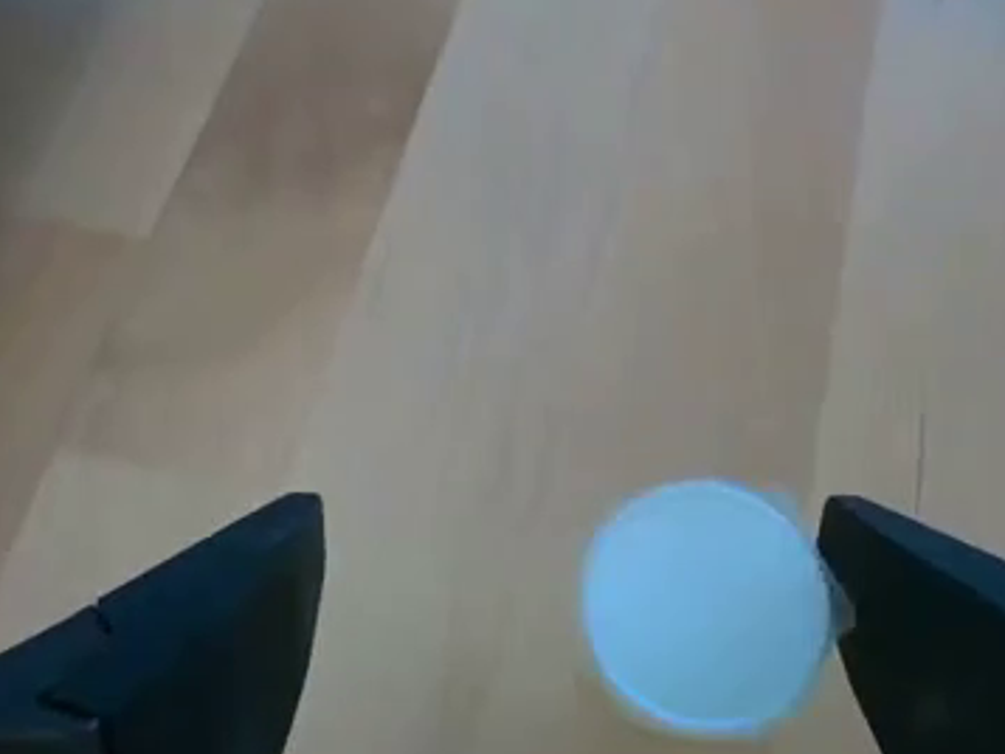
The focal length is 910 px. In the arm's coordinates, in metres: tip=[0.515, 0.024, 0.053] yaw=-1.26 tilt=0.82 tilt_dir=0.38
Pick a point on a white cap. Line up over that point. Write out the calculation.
White cap: at (702, 578)
Going straight down, the gripper lands at: (571, 625)
Gap right in the picture: about 0.013 m
Gap up in the picture: about -0.008 m (as if seen from straight overhead; perspective puts the point's pixel above the landing spot)
Picture right, in the arm's axes = (cos(yaw), sin(yaw)) = (cos(-1.26), sin(-1.26)) = (0.306, -0.952)
Picture up, in the arm's axes = (-sin(yaw), cos(yaw)) = (0.952, 0.306)
Move = gap right * picture right + gap up * picture up = 0.013 * (0.306, -0.952) + (-0.008) * (0.952, 0.306) = (-0.004, -0.015) m
Target = tip + move = (0.515, 0.024) + (-0.004, -0.015) = (0.511, 0.009) m
Length of the move = sqrt((-0.004)^2 + (-0.015)^2) = 0.016 m
Already lined up (within 0.02 m)? 0.016 < 0.02, so yes
